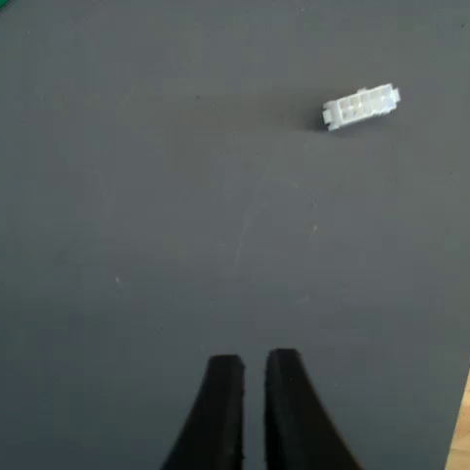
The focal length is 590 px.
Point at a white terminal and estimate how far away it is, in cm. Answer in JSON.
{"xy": [359, 107], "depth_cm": 23.9}
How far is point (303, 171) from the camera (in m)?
0.263
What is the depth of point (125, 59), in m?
0.256
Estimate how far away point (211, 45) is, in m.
0.256
